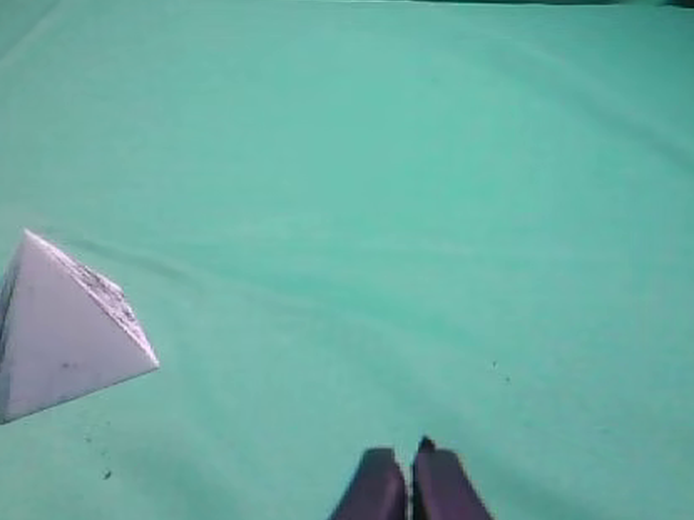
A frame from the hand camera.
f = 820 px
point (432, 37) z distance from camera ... 58.7 cm
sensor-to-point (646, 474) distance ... 28.2 cm
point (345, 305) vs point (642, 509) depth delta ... 9.1 cm
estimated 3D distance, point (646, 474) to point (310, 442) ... 12.0 cm
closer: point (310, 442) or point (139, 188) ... point (310, 442)
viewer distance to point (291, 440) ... 30.2 cm
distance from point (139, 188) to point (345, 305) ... 14.6 cm
